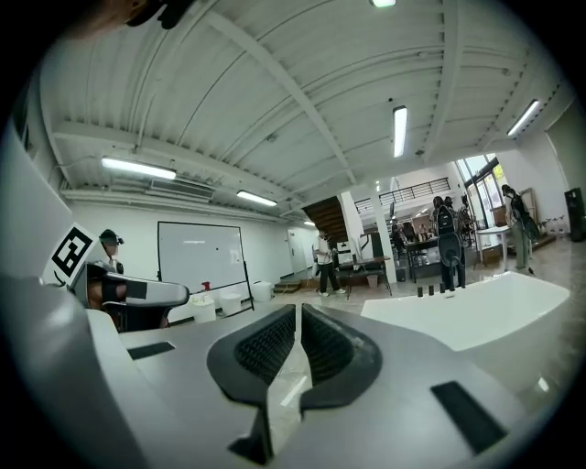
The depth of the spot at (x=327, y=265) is 3.3 m.
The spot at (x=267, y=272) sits 4.6 m from the camera.
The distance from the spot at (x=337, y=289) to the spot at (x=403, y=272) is 1.8 m.
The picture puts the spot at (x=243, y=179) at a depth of 2.6 m.
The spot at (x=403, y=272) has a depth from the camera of 3.0 m.
